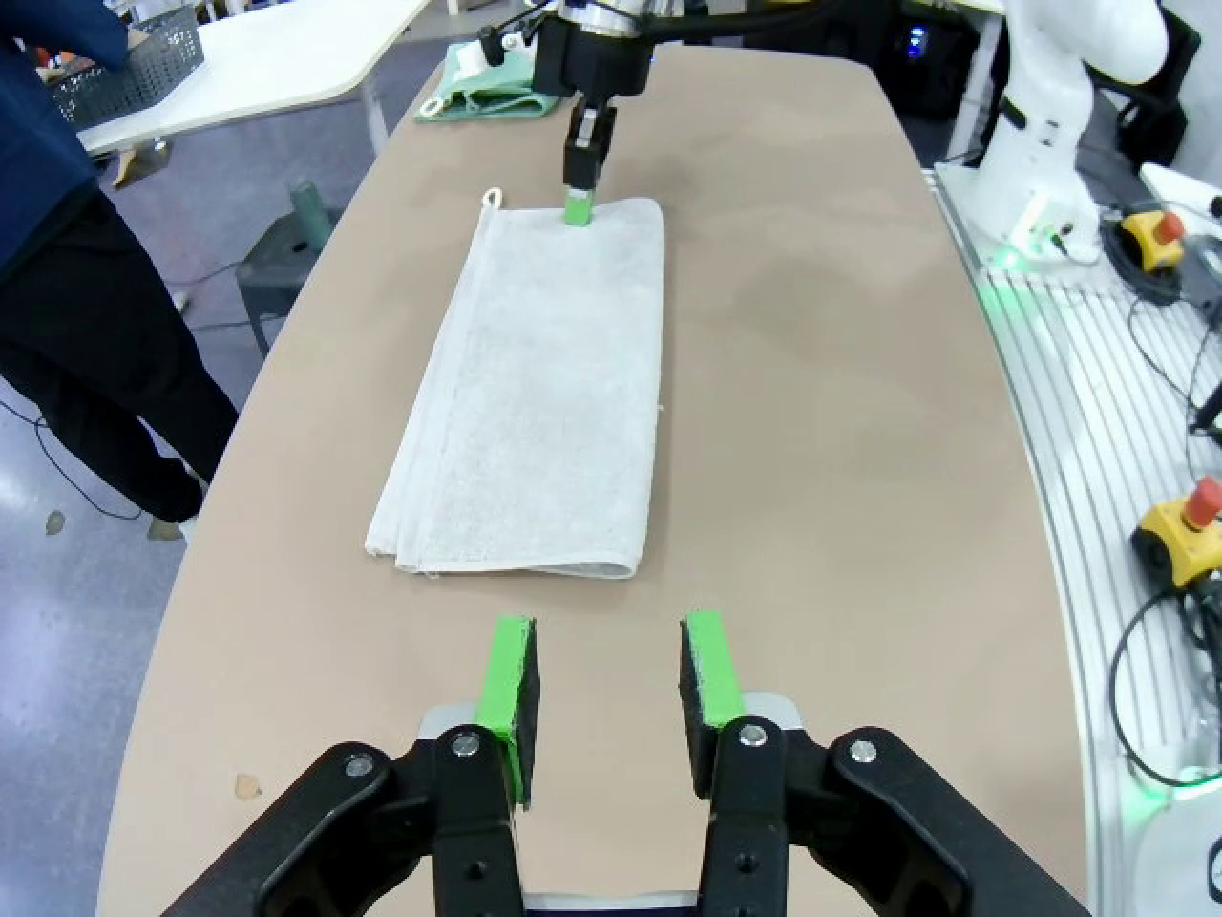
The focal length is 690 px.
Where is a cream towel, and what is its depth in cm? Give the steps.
Pixel: (545, 365)
Endpoints: (424, 375), (659, 399)
Apparent span = √((659 - 424)² + (399 - 375)²) = 236 px
Actual span ≈ 17.5 cm
Distance = focal length × actual span / apparent span = 690 × 17.5 / 236 = 51.2 cm
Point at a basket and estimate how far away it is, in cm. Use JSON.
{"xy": [144, 46], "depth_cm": 88.6}
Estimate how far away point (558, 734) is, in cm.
35.8
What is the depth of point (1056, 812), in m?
0.308
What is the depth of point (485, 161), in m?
0.668
